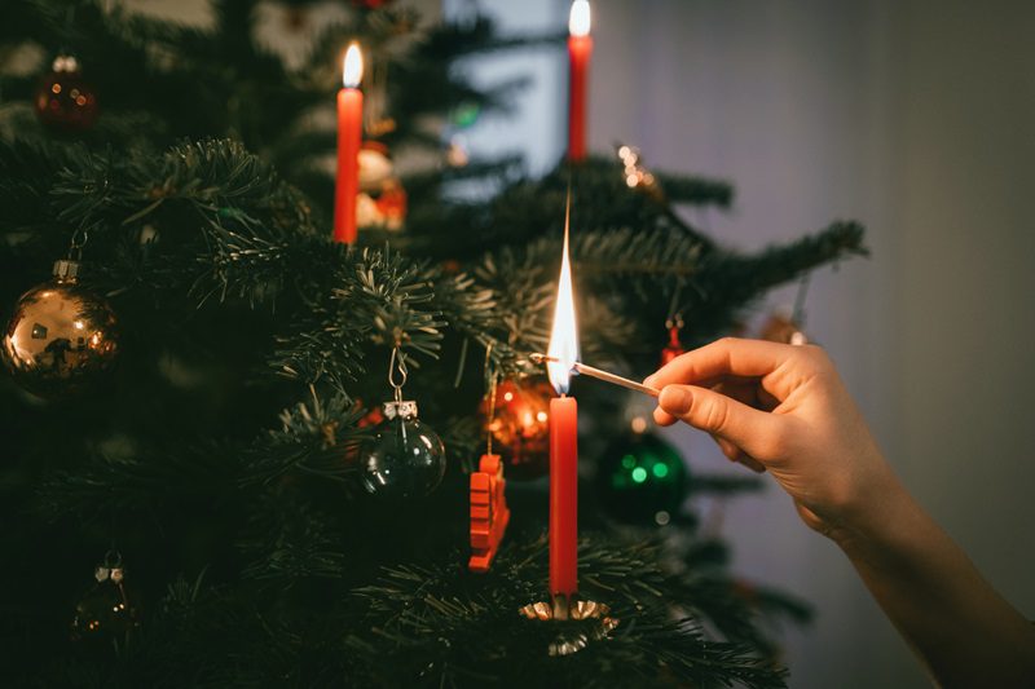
The shiny gold ornament at pixel (106, 606): how wide? -> 1.1 in
The dark green ornament at pixel (642, 480) and the red wooden ornament at pixel (488, 512): which of them is farther from the lens? -> The dark green ornament
What's the end-to-end length of the red wooden ornament at pixel (488, 512)? -> 2.0 in
The dark green ornament at pixel (642, 480) width? -> 2.3 in
how long is the thing, the shiny gold ornament at pixel (106, 606) -> 1.6 in
If you measured straight from the red wooden ornament at pixel (488, 512) to the shiny gold ornament at pixel (106, 606) with a ruler, what would you get? -> 7.5 in
